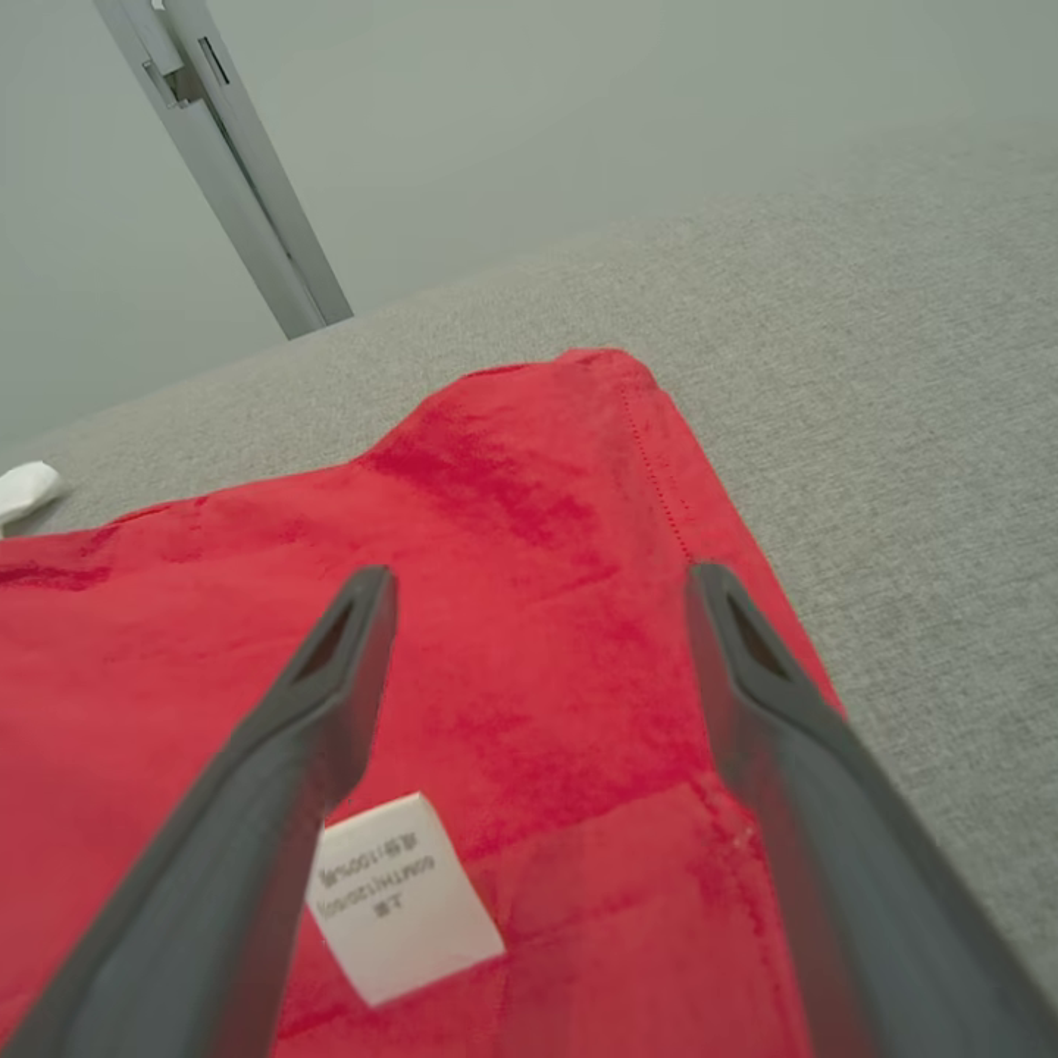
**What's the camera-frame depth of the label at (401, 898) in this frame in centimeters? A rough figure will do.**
12 cm

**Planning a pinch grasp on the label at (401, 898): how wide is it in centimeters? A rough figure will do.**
3 cm

